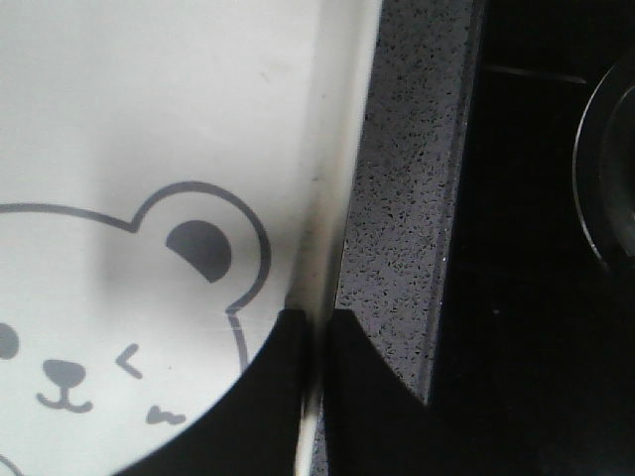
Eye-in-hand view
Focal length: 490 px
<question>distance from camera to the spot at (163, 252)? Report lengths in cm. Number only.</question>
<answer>14.0</answer>
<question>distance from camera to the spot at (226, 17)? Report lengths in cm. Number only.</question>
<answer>13.1</answer>
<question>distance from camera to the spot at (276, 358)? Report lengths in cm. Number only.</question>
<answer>9.2</answer>
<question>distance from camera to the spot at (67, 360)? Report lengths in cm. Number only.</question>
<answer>14.4</answer>
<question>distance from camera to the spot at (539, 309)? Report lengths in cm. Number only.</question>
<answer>27.5</answer>
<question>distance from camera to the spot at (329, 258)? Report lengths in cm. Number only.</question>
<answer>13.8</answer>
